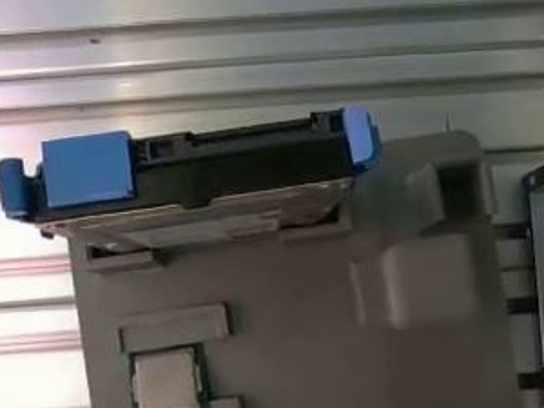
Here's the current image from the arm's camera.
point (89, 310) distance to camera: 14.3 inches.
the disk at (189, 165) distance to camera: 8.8 inches.
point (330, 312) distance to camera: 14.4 inches.
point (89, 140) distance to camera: 8.7 inches.
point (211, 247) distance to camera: 14.5 inches.
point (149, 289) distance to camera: 14.4 inches.
